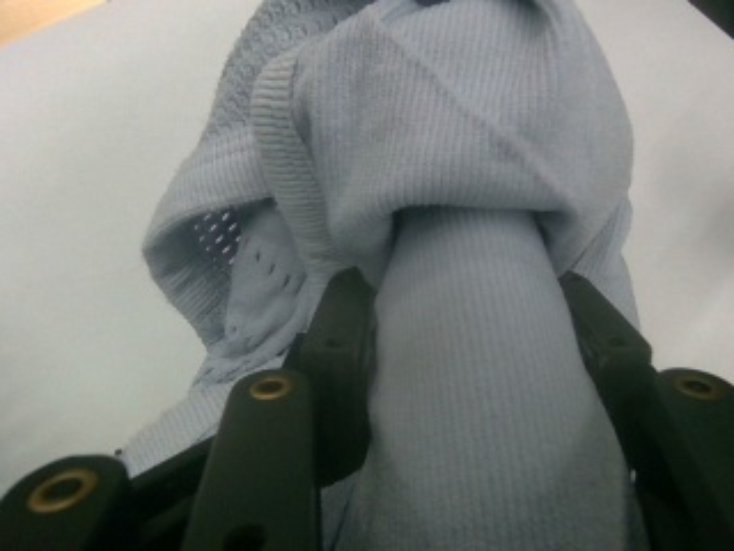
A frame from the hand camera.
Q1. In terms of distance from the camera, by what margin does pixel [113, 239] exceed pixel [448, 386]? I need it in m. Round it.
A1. 0.21

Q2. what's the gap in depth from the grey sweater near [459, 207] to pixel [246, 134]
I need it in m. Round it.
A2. 0.02

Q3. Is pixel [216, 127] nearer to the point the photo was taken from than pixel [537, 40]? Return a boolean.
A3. false

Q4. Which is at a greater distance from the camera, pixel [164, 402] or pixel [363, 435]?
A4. pixel [164, 402]

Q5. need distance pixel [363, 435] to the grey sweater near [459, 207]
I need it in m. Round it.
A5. 0.04

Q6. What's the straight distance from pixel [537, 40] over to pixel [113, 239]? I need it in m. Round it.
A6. 0.26

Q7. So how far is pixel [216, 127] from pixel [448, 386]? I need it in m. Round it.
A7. 0.09

